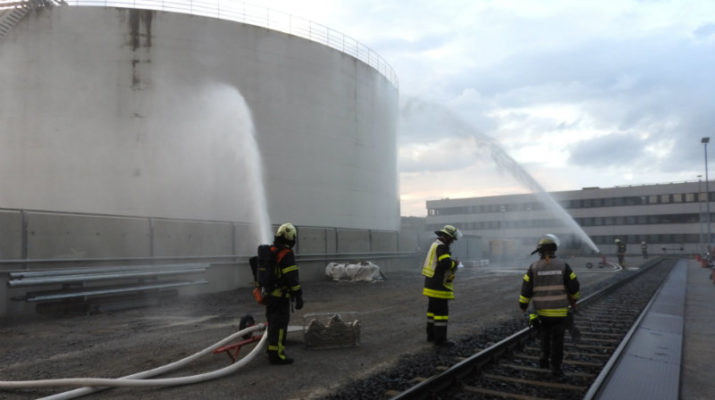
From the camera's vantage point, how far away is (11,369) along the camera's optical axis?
21.2ft

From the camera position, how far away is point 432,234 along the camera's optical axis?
111ft

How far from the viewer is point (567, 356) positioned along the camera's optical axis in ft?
22.7

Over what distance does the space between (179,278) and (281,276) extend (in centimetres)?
901

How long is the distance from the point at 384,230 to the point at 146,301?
15.9 metres

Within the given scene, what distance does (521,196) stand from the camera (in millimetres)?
67938

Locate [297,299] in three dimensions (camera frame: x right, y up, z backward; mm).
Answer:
(-780, -1294, -6297)

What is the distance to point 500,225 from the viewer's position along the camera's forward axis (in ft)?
238

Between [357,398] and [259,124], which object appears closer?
[357,398]

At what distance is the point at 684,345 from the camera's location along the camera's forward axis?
316 inches

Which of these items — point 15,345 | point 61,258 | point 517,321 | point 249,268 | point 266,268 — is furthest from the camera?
point 249,268

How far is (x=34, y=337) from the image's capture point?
8.86 m

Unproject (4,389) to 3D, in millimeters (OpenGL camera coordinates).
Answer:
(-3895, -2091, -5344)

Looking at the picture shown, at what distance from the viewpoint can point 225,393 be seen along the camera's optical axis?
5297 millimetres

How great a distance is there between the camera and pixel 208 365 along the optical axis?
648 centimetres

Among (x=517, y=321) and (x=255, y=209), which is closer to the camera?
(x=517, y=321)

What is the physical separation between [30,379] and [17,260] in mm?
6156

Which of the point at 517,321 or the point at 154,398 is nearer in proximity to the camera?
the point at 154,398

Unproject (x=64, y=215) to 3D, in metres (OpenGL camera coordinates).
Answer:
(-7.38, -0.39, -12.20)

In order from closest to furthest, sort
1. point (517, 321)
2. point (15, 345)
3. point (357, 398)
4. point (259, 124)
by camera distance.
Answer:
point (357, 398) < point (15, 345) < point (517, 321) < point (259, 124)

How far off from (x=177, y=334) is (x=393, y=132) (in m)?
22.0

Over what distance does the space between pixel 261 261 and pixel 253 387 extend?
5.31 feet

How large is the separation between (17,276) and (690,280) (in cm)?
2499
